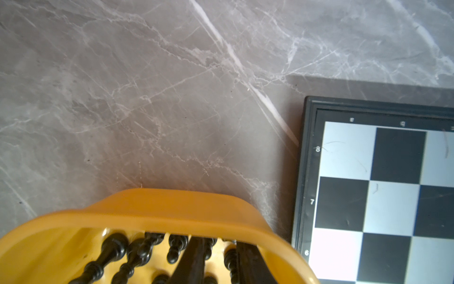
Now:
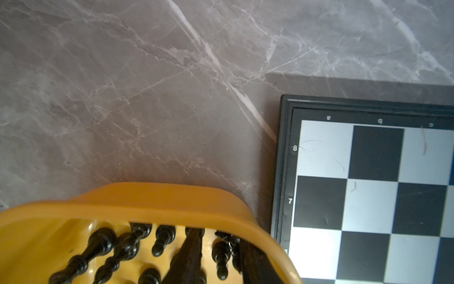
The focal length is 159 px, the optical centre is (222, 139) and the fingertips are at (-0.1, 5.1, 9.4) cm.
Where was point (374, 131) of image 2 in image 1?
[397, 133]
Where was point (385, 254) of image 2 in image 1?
[406, 257]
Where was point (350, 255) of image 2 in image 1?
[371, 256]
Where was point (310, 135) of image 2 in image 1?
[333, 136]
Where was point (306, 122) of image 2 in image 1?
[329, 123]
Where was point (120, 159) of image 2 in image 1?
[140, 157]
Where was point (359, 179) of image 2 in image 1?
[381, 181]
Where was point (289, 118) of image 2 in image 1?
[312, 119]
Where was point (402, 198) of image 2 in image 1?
[423, 200]
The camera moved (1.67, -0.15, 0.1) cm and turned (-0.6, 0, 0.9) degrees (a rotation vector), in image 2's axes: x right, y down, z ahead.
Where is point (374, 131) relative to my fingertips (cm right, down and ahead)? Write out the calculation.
In image 1: (397, 133)
Lens distortion: small
Corrected for the turn = (397, 133) rotated by (0.6, 0, -0.9) degrees = (397, 129)
Shift in x = 397 - 374 = 23 px
Pixels from centre = 397 - 222 = 175 px
Depth = (focal length × move right - pixels from centre × move ahead) / shift = (159 × 1.67 - 175 × 0.1) / 23 = (265.53 - 17.5) / 23 = 248.03 / 23 = 10.8 cm
Right of the camera = (x - centre x) × depth / focal length = (374 - 222) × 10.8 / 159 = 10.3 cm
Down from the camera = (y - centre y) × depth / focal length = (131 - 139) × 10.8 / 159 = -0.5 cm
From the fingertips = (right, down, depth) - fingertips = (10.3, -0.5, 10.8) - (-0.1, 5.1, 9.4) = (10.4, -5.6, 1.4) cm
Between the fingers? no
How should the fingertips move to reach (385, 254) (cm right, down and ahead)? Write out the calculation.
In image 1: (406, 257)
Lens distortion: small
Corrected for the turn = (406, 257) rotated by (0.6, 0, -0.9) degrees = (406, 252)
Shift in x = 406 - 385 = 21 px
Pixels from centre = 406 - 222 = 184 px
Depth = (focal length × move right - pixels from centre × move ahead) / shift = (159 × 1.67 - 184 × 0.1) / 21 = (265.53 - 18.4) / 21 = 247.13 / 21 = 11.8 cm
Right of the camera ≈ 12.1 cm
Down from the camera ≈ 8.0 cm
From the fingertips = (right, down, depth) - fingertips = (12.1, 8.0, 11.8) - (-0.1, 5.1, 9.4) = (12.2, 2.9, 2.4) cm
Between the fingers? no
